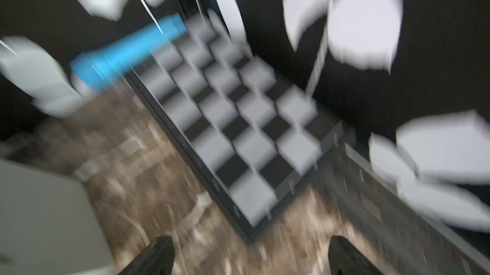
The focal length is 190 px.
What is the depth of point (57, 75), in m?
0.352
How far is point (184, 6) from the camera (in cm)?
42.0
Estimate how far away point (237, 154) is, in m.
0.251
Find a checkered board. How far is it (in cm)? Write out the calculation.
Pixel: (255, 134)
Edge pixels: (189, 157), (274, 70)
Size in the image = sqrt((274 - 189)^2 + (157 - 70)^2) = 122 px
Physical size ≈ 17.9 cm
Depth = focal length * physical size / size in the image = 190 * 17.9 / 122 = 27.9 cm
